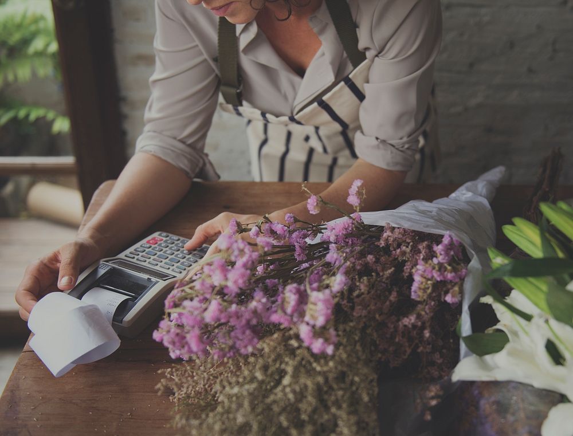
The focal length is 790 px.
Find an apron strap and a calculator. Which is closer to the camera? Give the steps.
Apron strap: pixel (228, 62), depth ≈ 135.4 cm
Calculator: pixel (137, 281), depth ≈ 110.2 cm
Compare the depths: 110.2 < 135.4
Answer: calculator
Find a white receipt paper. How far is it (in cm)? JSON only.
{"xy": [73, 329], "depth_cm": 98.7}
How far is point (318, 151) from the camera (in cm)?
162.8
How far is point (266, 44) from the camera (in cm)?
133.3
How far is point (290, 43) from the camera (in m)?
1.374
